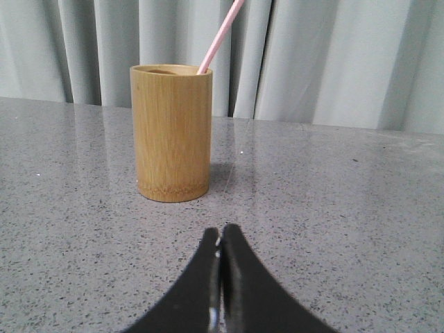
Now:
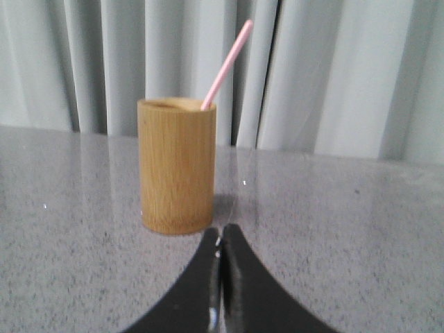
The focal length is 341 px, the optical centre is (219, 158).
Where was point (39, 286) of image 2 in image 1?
[33, 251]
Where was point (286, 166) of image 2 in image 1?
[284, 136]
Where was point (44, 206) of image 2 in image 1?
[37, 174]
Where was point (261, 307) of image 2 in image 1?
on the gripper
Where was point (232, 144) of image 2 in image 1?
[229, 115]
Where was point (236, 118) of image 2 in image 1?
[234, 88]
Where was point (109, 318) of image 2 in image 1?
[105, 281]
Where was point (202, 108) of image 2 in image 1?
[198, 73]
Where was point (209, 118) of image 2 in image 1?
[205, 83]
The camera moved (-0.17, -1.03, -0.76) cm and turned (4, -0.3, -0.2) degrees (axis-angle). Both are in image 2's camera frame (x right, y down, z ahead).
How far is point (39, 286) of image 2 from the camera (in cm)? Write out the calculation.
Same point in image 1: (33, 251)
Lens distortion: small
Without the rotation = (33, 251) rotated by (-4, 0.3, 0.2) degrees = (31, 276)
Disparity in y = 276 − 286 = -10 px
Pixels from centre = 276 − 158 = 118 px
Depth = (focal length × move down − pixels from centre × move ahead) / disparity = (341 × (-1.03) − 118 × (-0.76)) / (-10) = (-351.23 − (-89.68)) / (-10) = -261.55 / (-10) = 26.2 cm
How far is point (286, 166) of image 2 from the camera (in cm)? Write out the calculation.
Same point in image 1: (284, 136)
Lens distortion: small
Without the rotation = (284, 136) rotated by (-4, 0.3, 0.2) degrees = (286, 160)
Disparity in y = 160 − 166 = -6 px, too small to triangulate
Estimated depth ≈ 58.8 cm
